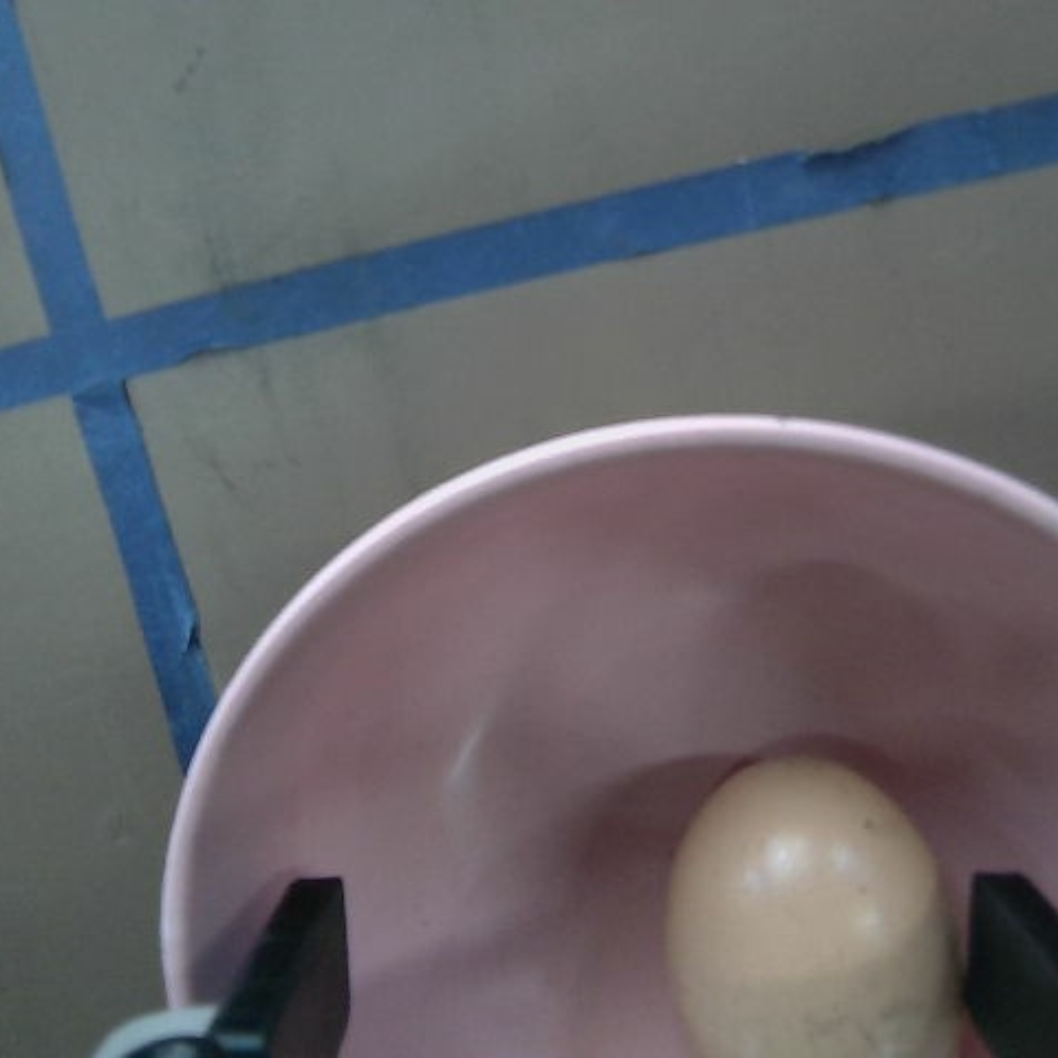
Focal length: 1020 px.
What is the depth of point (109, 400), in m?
0.173
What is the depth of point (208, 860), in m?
0.125
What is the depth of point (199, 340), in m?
0.169
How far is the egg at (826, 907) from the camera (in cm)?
14.0
